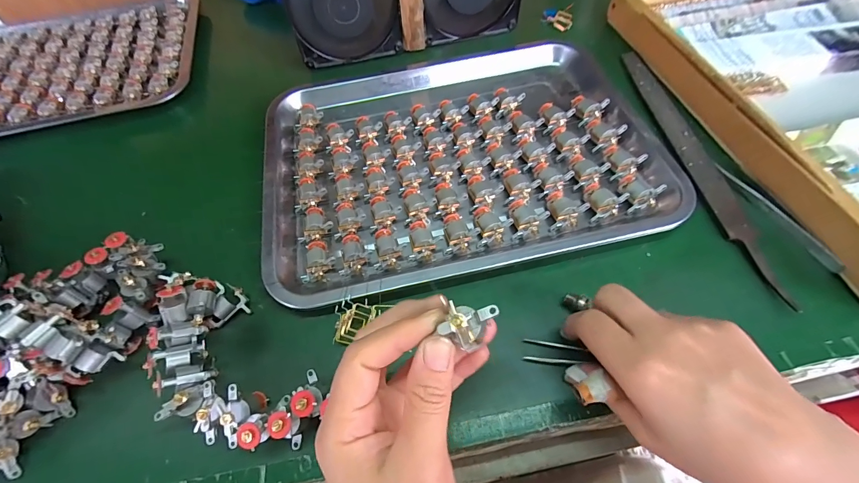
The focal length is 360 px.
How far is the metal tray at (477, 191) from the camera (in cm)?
34.6
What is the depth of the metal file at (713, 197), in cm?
32.7
